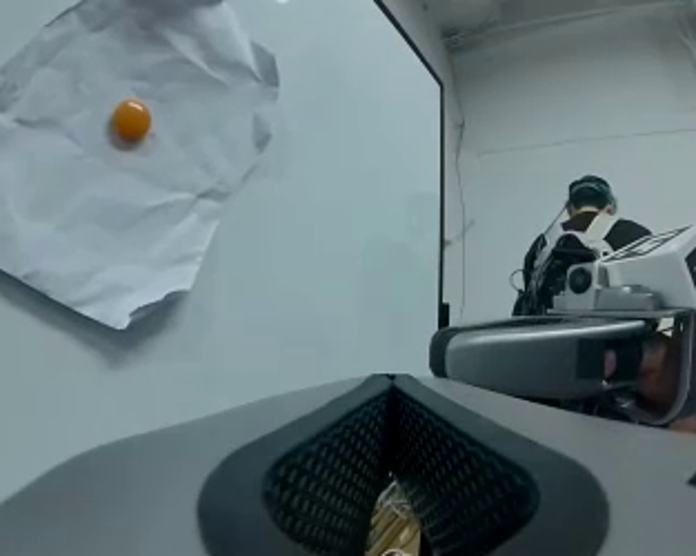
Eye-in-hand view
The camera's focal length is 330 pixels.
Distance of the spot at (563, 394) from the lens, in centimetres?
13.5 centimetres
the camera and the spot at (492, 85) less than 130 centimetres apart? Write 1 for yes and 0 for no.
0
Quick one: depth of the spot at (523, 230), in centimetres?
197.7 centimetres
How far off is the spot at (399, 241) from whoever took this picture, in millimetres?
597 millimetres
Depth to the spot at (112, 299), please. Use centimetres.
22.8 centimetres
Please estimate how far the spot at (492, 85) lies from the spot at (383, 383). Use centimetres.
267.3 centimetres
